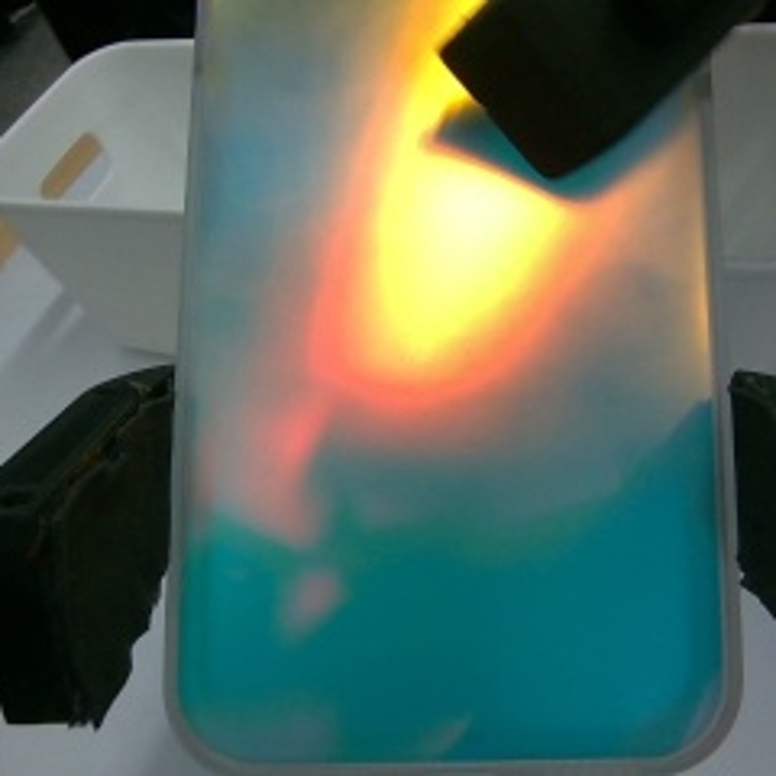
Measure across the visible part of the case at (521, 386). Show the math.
Actual size ≈ 6.4 cm
Endpoints: (179, 386), (722, 386)
Size in the image = 722 − 179 = 543 px
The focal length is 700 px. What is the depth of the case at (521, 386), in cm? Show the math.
Distance = focal length × actual size / size in the image = 700 × 6.4 / 543 = 8.3 cm
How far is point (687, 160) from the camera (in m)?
0.087
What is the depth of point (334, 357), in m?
0.083
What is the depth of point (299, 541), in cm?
7.9
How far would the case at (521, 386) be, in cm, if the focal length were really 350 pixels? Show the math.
Distance = focal length × actual size / size in the image = 350 × 6.4 / 543 = 4.1 cm
